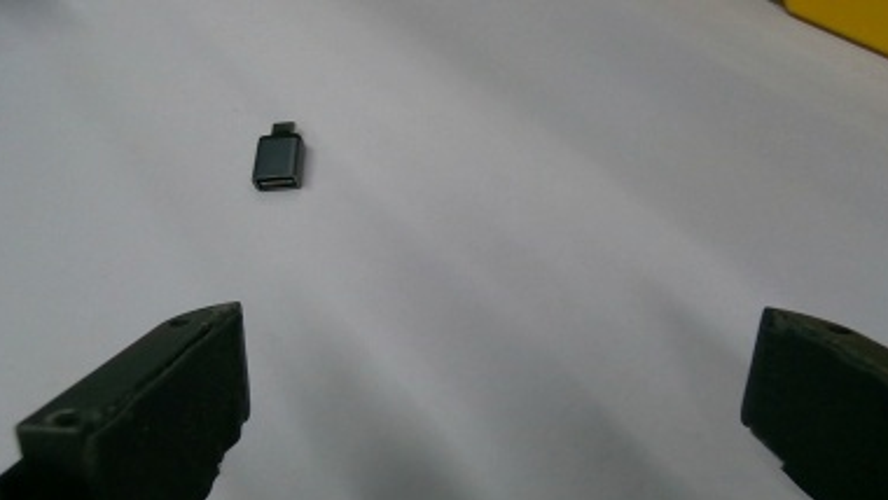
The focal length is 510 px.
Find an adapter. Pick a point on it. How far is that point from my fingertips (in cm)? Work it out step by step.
Where the fingertips would meet: at (482, 319), depth ≈ 11.2 cm
Adapter: at (276, 160), depth ≈ 16.2 cm
Forward = object depth - fingertip depth = 16.2 - 11.2 = 5.0 cm
Right of the fingertips ≈ -6.2 cm
Down from the fingertips ≈ -4.7 cm
Straight-line distance = √(forward² + right² + down²) = √(5.0² + (-6.2)² + (-4.7)²) = 9.2 cm
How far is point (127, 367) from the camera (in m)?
0.065
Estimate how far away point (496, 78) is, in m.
0.186
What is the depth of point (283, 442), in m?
0.126
